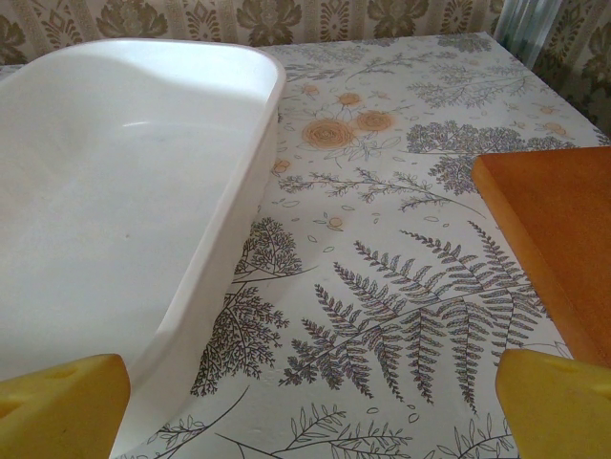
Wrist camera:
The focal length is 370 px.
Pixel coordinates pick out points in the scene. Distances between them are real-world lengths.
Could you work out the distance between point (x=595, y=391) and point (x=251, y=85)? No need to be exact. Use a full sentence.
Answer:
The segment joining point (x=595, y=391) and point (x=251, y=85) has a length of 24cm.
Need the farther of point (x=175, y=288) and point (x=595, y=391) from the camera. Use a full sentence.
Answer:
From the camera's viewpoint, the farther of point (x=175, y=288) and point (x=595, y=391) is point (x=175, y=288).
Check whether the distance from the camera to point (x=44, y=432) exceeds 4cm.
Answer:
Yes
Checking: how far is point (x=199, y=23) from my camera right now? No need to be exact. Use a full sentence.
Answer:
From the viewpoint of this photo, point (x=199, y=23) is 39cm away.
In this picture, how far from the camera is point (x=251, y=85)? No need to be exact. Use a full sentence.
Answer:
Relative to the camera, point (x=251, y=85) sits at a depth of 25cm.
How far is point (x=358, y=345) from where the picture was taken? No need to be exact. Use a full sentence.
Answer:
The camera is separated from point (x=358, y=345) by 18cm.
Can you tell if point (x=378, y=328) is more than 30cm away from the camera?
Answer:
No
